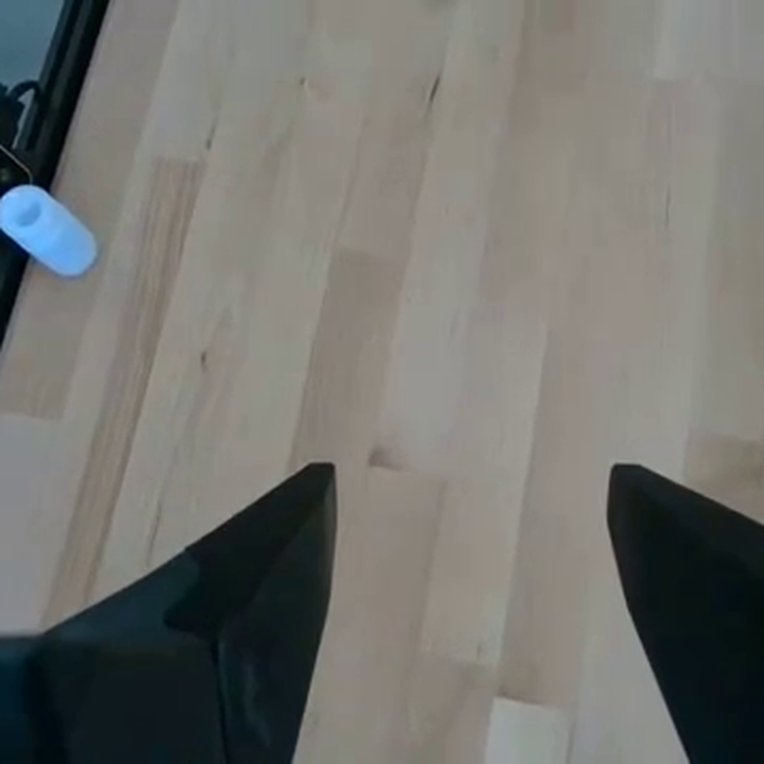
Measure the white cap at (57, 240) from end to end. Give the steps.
Physical size ≈ 6.4 cm
Opposite edges: (5, 193), (87, 267)
Size in pixels = √((87 - 5)² + (267 - 193)²) = 110 px
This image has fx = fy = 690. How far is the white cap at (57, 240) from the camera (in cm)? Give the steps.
Distance = focal length · physical size / size in pixels = 690 · 6.4 / 110 = 40.1 cm
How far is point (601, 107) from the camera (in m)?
0.462
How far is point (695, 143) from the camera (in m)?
0.458
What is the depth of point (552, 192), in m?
0.448
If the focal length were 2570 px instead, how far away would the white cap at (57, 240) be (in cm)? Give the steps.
Distance = focal length · physical size / size in pixels = 2570 · 6.4 / 110 = 149.5 cm
